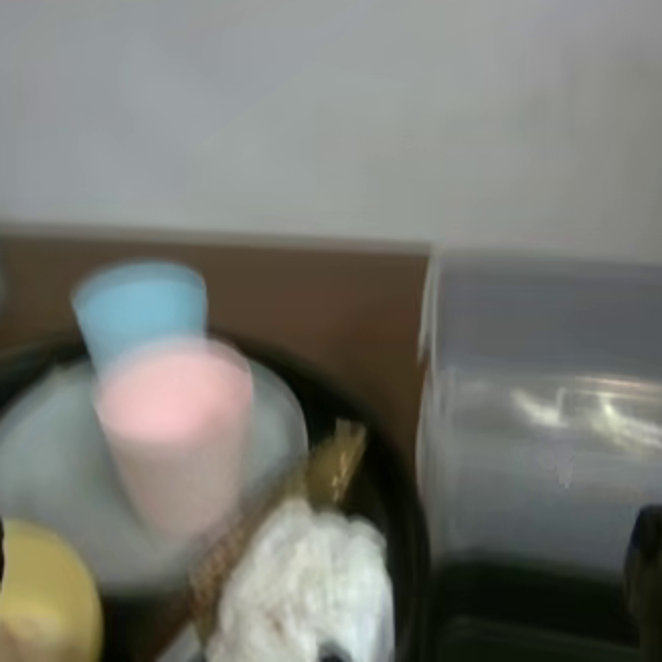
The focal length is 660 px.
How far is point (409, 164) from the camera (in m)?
0.625
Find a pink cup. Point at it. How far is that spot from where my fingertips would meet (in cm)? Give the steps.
Where the fingertips would meet: pixel (308, 536), depth ≈ 9.5 cm
Pink cup: pixel (175, 395), depth ≈ 35.4 cm
Forward = object depth - fingertip depth = 35.4 - 9.5 = 25.9 cm
Right of the fingertips ≈ -7.2 cm
Down from the fingertips ≈ 1.9 cm
Total distance = √(forward² + right² + down²) = √(25.9² + (-7.2)² + 1.9²) = 26.9 cm
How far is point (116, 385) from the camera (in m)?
0.327
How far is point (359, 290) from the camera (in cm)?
59.5
